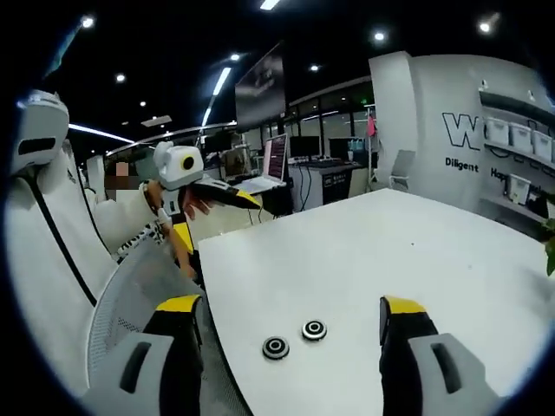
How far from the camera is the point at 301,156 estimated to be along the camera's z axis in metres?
2.791

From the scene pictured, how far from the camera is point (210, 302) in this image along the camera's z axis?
0.361m

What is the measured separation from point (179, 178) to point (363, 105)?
150.36 inches

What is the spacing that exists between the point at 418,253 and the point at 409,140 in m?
2.163

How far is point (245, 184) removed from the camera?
3.317 ft

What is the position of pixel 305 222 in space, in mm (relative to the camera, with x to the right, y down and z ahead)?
(83, 35, 730)

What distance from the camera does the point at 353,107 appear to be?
10.440 feet

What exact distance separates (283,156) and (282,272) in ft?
1.948

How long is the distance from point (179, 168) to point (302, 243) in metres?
0.429

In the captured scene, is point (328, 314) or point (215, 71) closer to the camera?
point (328, 314)

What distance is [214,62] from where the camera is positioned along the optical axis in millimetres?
2216

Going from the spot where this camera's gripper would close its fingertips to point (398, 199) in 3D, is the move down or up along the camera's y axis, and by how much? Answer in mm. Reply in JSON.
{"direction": "up", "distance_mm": 139}

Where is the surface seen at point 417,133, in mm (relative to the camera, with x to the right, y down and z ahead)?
(1688, -1025, 1729)

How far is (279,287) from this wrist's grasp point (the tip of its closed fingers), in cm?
29.8

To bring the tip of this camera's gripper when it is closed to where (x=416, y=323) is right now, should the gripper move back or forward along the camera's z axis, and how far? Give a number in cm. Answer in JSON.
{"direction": "back", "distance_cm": 4.3}

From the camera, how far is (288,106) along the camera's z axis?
0.631 meters

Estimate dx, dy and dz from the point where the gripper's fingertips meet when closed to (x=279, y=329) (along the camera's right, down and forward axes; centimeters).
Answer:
(-1.4, 15.2, 16.4)

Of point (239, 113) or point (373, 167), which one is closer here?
point (239, 113)

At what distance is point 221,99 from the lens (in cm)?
375.3

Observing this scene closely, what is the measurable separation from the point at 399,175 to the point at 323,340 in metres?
2.428

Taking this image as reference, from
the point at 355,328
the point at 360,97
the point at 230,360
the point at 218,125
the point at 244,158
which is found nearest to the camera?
the point at 230,360

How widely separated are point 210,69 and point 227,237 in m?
3.446

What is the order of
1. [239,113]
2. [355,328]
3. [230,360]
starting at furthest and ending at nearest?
1. [239,113]
2. [355,328]
3. [230,360]

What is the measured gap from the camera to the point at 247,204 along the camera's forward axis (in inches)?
12.41

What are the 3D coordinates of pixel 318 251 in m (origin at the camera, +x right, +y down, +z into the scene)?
(0.099, 0.112, 0.525)

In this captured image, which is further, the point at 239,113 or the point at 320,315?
the point at 239,113

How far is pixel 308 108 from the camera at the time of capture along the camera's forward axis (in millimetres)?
4248
